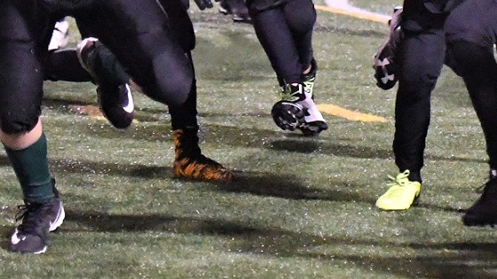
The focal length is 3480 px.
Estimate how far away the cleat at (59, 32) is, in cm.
1535.0
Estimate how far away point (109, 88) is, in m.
10.348
